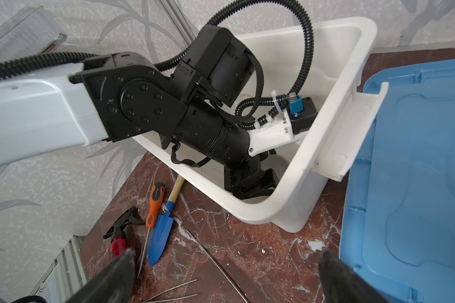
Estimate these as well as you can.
Ignoring the half of the frame that the part of the white bin near (320, 160) is in, which half remains to look at, right or left?
left

Scanning sideways across the image, starting from which edge, left or right, would the blue lid near (421, 208) turn up sooner?
right

